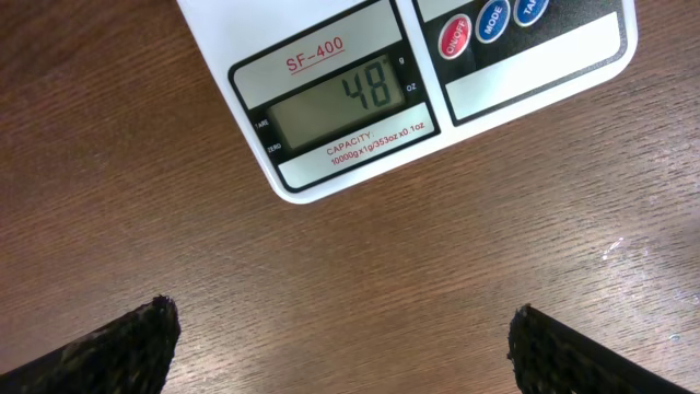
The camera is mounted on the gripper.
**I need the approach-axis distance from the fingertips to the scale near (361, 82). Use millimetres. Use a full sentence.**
The forward distance from the fingertips along the gripper's axis to the scale near (361, 82) is 72 mm.

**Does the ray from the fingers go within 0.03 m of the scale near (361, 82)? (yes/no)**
no

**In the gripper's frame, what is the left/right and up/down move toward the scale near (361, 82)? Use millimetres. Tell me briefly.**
The gripper should go 5 mm right and 52 mm up.

